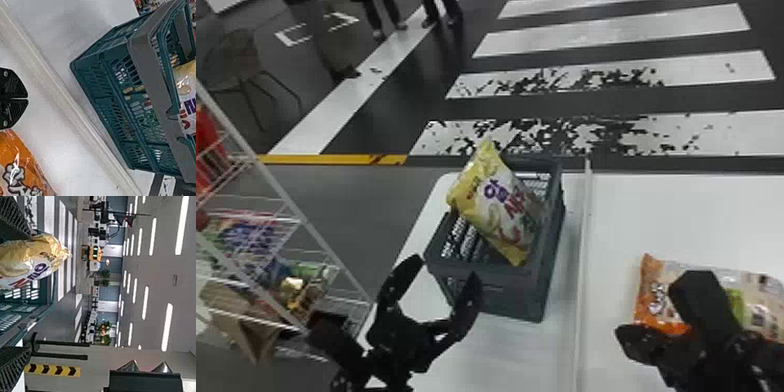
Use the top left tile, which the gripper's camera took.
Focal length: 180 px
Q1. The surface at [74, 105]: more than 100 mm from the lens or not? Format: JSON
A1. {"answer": true}

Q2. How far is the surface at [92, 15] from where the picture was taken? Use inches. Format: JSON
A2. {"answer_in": 15.3}

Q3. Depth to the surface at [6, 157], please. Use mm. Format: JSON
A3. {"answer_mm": 186}

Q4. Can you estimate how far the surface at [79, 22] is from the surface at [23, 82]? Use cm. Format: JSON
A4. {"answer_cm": 17.8}

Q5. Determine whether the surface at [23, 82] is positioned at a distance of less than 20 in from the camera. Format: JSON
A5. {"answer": true}

